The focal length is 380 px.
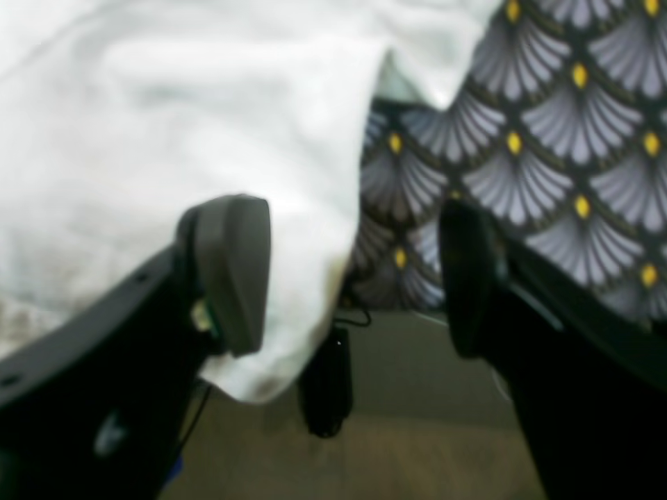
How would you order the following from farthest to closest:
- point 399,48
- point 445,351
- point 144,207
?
1. point 445,351
2. point 144,207
3. point 399,48

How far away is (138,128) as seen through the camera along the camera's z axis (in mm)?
150

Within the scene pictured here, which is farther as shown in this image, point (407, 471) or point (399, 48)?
point (407, 471)

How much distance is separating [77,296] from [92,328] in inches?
4.35

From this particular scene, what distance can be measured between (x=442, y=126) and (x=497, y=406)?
2.941 ft

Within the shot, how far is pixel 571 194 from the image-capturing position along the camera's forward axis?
11.9 cm

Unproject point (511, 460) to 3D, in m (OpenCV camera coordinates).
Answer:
(0.415, 0.490, 0.859)

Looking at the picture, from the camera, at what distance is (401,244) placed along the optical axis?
13.5 centimetres

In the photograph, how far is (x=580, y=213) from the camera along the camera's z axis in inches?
4.65

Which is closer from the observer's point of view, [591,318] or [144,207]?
[591,318]

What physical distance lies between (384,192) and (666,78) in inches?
3.64

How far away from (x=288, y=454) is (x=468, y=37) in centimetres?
108.1

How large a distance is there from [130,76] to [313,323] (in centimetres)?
11.7

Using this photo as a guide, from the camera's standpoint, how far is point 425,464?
913 millimetres

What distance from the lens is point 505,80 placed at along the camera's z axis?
121mm

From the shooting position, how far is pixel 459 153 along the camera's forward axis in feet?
0.417

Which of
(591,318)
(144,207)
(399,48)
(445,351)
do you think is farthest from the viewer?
(445,351)

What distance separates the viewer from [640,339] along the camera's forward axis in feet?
0.191

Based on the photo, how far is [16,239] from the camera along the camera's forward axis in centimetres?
16.0

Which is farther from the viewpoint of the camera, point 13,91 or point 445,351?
point 445,351

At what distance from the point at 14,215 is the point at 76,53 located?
7.0 centimetres

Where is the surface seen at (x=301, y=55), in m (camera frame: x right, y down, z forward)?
(-0.011, -0.065, 0.128)

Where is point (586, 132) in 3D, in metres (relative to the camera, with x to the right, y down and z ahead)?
(0.080, -0.037, 0.116)
